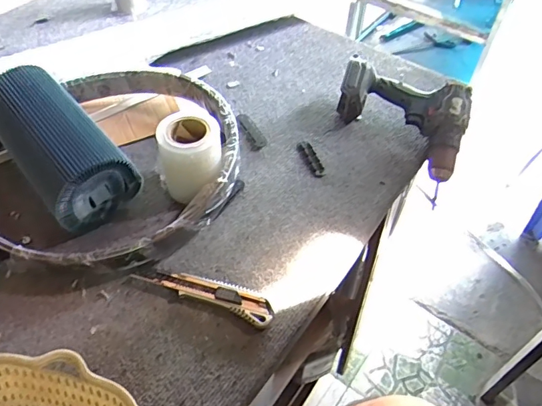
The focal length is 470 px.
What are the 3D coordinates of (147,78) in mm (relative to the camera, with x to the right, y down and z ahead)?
(-200, -202, 768)

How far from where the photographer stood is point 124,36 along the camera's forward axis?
92.8cm

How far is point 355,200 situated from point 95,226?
0.36 m

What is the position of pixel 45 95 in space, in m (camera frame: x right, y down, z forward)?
(-0.303, -0.144, 0.638)

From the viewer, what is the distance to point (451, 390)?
5.321ft

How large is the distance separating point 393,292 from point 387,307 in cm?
7.8

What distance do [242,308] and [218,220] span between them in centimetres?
14.7

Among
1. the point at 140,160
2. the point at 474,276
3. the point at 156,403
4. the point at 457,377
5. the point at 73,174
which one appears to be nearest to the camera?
the point at 156,403

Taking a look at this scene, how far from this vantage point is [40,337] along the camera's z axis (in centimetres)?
53.9

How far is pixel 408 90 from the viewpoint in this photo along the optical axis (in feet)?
2.52

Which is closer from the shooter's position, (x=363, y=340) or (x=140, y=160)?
(x=140, y=160)

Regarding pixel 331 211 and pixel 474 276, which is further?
pixel 474 276

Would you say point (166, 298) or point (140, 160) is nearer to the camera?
point (166, 298)

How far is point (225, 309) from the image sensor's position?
55.8 cm

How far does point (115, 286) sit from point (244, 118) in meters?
0.35

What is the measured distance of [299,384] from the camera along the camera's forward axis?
140.6 cm

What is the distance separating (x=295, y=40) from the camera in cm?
97.5

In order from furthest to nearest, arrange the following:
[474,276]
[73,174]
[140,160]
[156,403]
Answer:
[474,276] > [140,160] > [73,174] > [156,403]

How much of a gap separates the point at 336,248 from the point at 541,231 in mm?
1979

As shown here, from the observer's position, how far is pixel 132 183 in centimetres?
63.8

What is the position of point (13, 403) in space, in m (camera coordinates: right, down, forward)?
(-0.254, 0.198, 0.468)

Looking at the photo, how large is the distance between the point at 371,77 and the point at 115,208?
44.5cm

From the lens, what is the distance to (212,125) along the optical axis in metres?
0.62
